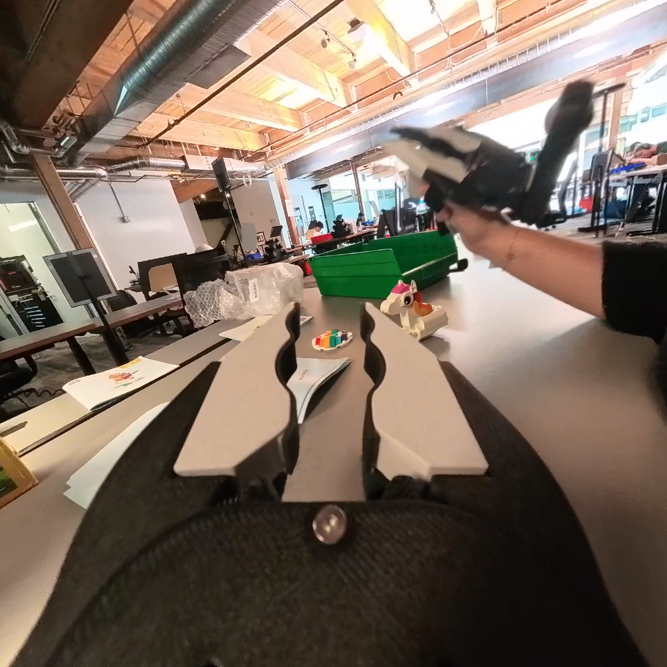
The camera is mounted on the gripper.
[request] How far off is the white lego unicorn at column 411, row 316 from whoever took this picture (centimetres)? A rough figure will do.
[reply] 35 centimetres
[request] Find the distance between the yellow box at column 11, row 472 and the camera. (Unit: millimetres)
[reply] 247 millimetres
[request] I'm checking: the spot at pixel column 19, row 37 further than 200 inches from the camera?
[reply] No
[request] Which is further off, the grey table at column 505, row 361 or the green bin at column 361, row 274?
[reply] The green bin
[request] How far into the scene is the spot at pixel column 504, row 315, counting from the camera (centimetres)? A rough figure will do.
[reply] 38 centimetres
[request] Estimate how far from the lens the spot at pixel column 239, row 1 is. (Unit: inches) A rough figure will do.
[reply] 82 inches
